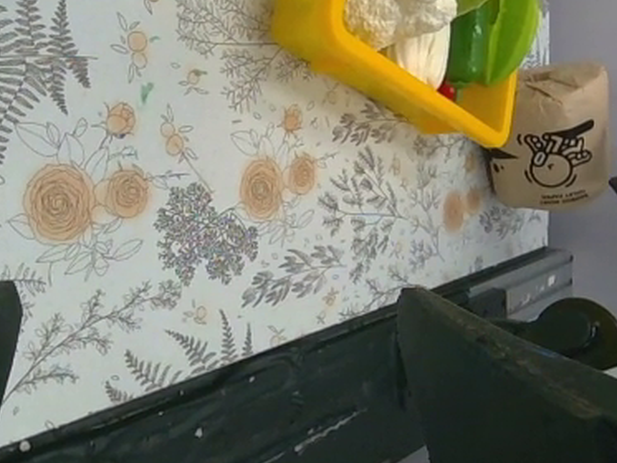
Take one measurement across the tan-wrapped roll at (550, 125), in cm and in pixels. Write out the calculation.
Actual span: about 13.0 cm
Edge pixels: (550, 66), (550, 209)
Span in pixels = 209 - 66 = 143 px
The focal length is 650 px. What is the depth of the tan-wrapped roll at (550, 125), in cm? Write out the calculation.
Distance = focal length * actual span / span in pixels = 650 * 13.0 / 143 = 59.1 cm
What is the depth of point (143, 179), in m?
0.358
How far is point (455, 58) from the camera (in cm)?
48.7
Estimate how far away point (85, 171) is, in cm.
33.4
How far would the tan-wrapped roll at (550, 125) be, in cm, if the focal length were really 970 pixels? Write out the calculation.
Distance = focal length * actual span / span in pixels = 970 * 13.0 / 143 = 88.2 cm
